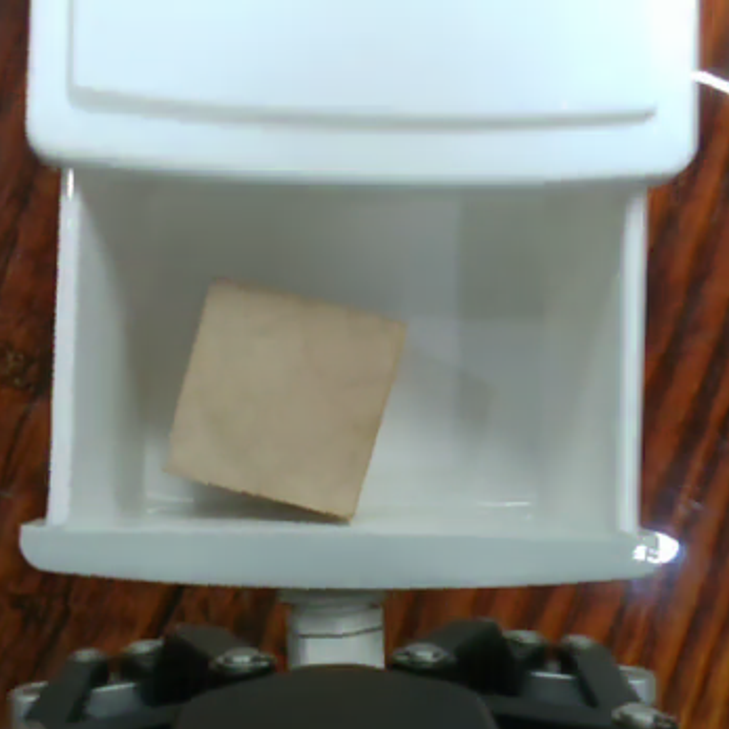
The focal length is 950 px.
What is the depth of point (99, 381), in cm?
26.7
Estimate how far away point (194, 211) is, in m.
0.313
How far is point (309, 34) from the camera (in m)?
0.231
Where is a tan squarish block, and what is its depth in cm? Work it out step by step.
Position in the image: (293, 366)
Opposite edges: (259, 495), (309, 299)
Apparent size = √((309 − 259)² + (495 − 299)²) = 202 px
Real size ≈ 5.6 cm
Distance from the camera = focal length × real size ÷ apparent size = 950 × 5.6 ÷ 202 = 26.3 cm
